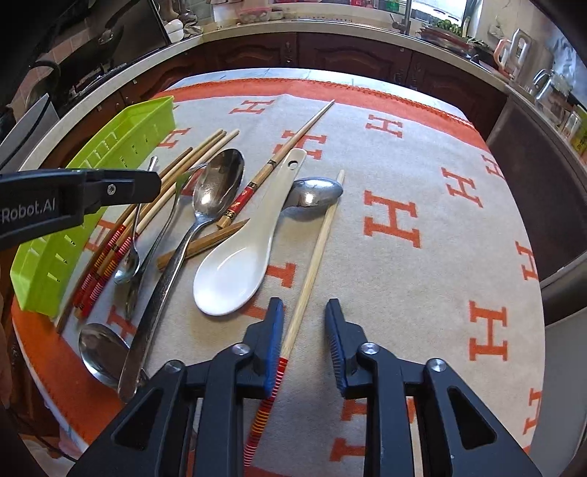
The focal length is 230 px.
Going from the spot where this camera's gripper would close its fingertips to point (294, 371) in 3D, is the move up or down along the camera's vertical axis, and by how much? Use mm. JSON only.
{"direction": "down", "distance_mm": 37}

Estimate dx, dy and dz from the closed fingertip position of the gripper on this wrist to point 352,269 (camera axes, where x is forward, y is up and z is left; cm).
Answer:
(2.8, 2.4, -3.3)

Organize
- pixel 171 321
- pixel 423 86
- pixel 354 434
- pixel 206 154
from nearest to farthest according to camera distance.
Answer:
pixel 354 434 < pixel 171 321 < pixel 206 154 < pixel 423 86

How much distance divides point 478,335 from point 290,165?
0.204m

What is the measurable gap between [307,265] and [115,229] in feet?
0.638

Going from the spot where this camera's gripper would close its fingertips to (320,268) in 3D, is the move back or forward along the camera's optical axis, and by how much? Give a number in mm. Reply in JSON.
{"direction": "forward", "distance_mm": 28}

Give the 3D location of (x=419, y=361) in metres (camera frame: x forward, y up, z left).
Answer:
(0.124, -0.074, -0.077)

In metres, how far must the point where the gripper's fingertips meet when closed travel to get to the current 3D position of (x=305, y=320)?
0.013

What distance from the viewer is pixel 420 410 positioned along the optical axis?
60 mm

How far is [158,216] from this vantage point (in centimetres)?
18.0

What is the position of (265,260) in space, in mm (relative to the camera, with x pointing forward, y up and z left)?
(150, -6, 26)

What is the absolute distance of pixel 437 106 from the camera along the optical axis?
335 mm

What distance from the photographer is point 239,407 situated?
0.197 feet

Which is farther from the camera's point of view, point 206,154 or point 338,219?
point 206,154

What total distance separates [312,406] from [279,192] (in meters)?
0.145

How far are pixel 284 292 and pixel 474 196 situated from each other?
0.776 feet

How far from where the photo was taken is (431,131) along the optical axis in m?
0.267

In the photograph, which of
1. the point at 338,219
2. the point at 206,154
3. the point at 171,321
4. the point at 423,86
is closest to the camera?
the point at 171,321

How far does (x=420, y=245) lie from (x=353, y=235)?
0.058 metres

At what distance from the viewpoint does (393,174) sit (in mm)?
208

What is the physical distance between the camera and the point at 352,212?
18.2 cm

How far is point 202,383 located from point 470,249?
0.222 m

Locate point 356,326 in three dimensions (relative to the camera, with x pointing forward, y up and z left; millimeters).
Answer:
(97, -34, -24)

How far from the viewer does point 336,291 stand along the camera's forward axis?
149mm

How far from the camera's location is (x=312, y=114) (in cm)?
26.4

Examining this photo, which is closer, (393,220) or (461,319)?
(461,319)

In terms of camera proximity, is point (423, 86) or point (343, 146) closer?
point (343, 146)
